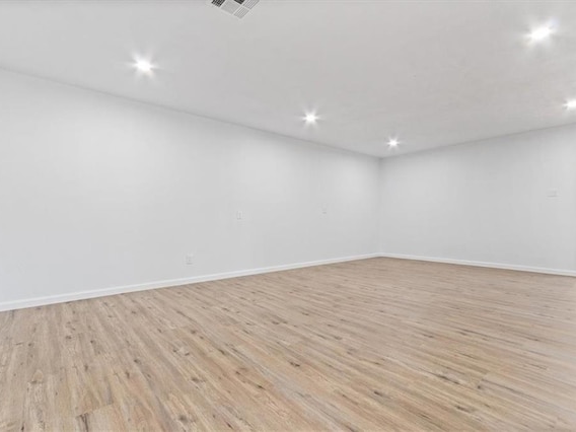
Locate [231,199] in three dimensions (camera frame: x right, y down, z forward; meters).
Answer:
(-0.97, -0.29, 5.02)

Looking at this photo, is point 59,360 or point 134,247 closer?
point 59,360

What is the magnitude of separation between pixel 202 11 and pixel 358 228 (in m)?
5.94

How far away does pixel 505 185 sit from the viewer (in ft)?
19.0

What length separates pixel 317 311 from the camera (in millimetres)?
3139

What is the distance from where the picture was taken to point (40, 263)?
3.36 m

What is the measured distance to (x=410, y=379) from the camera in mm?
1787

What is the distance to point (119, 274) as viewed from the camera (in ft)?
12.7

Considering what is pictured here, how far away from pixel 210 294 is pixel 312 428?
272cm

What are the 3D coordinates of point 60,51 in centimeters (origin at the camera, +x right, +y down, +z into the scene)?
(-224, -162, 284)

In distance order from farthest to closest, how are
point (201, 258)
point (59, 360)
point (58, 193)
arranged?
point (201, 258), point (58, 193), point (59, 360)

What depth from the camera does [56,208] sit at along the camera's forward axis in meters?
3.48

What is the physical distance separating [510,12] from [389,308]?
2869 mm

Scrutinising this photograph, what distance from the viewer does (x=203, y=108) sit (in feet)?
14.2

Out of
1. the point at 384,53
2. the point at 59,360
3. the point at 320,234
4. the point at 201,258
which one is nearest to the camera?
the point at 59,360

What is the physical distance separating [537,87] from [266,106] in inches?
138

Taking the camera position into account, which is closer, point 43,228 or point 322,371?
point 322,371

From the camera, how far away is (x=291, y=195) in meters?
5.93

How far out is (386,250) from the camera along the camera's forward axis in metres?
7.81

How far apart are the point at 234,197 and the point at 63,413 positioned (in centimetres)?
383

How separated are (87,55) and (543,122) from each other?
6689 mm

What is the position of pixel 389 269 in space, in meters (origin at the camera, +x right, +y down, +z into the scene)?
(2.03, 1.06, 5.81)

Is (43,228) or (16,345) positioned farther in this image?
(43,228)
